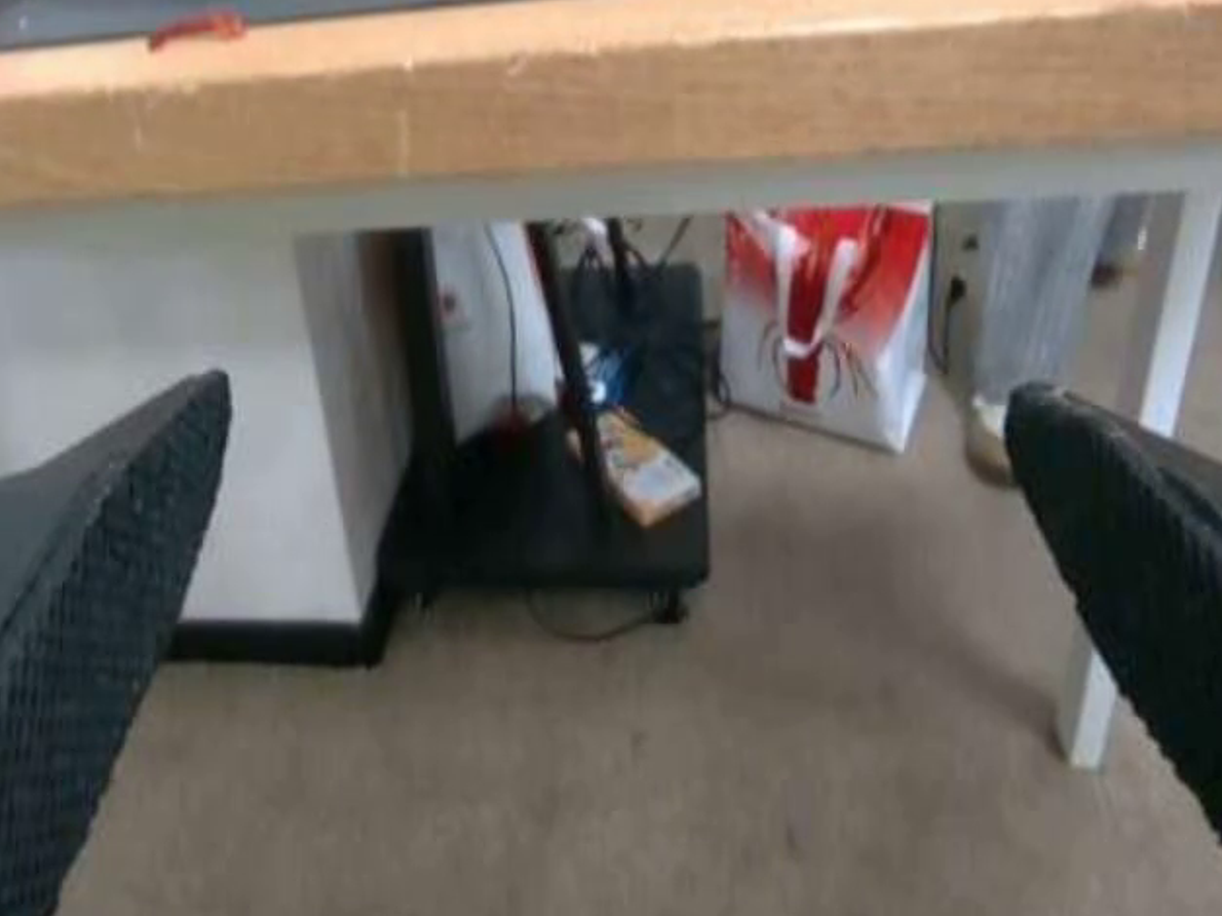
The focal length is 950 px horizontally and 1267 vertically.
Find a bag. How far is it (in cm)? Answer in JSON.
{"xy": [825, 283], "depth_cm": 129.9}
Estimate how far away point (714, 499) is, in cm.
132.0
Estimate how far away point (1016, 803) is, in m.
0.922
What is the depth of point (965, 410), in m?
1.416
